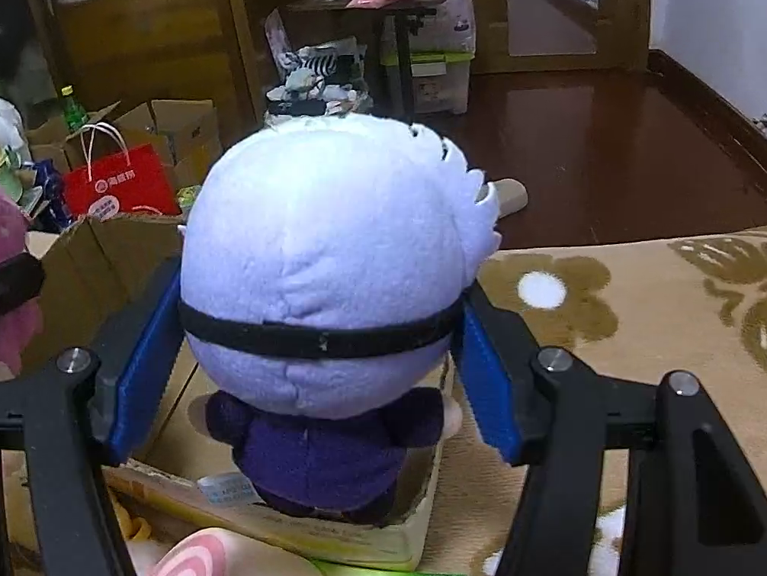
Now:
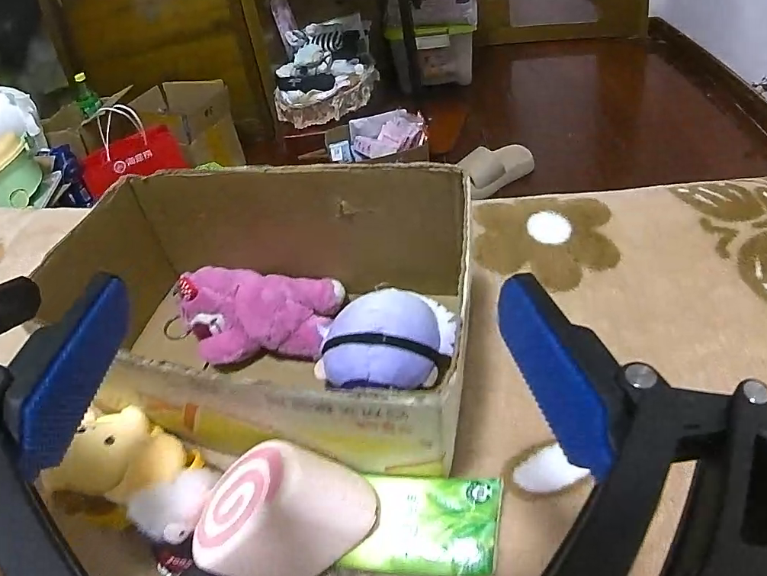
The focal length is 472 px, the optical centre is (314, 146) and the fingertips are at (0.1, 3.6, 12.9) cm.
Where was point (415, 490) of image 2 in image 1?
out of view
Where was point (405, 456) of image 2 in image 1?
[366, 556]
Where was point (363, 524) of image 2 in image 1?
out of view
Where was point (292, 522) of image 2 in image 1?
out of view
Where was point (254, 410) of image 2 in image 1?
[199, 502]
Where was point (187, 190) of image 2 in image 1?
[150, 236]
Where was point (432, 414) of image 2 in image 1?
[395, 537]
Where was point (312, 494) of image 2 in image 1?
out of view
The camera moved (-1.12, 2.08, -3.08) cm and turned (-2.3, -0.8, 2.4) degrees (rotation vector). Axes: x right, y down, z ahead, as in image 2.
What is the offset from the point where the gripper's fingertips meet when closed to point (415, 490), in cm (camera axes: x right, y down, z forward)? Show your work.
In image 1: out of view, so can't triangulate
Depth: about 17.4 cm
Right of the camera: about 4.8 cm
Down from the camera: about 16.1 cm
From the fingertips = (right, down, depth) - fingertips = (4.8, 16.1, 17.4) - (0.1, 3.6, 12.9) = (4.7, 12.5, 4.5) cm
Would closing now pinch that exact spot? no
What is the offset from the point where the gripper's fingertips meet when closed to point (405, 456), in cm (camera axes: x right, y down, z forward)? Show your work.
In image 1: (366, 556)
Lens distortion: too large to triangulate
Depth: about 17.2 cm
Right of the camera: about 4.0 cm
Down from the camera: about 13.7 cm
From the fingertips = (right, down, depth) - fingertips = (4.0, 13.7, 17.2) - (0.1, 3.6, 12.9) = (3.9, 10.1, 4.3) cm
Would closing now pinch that exact spot? no
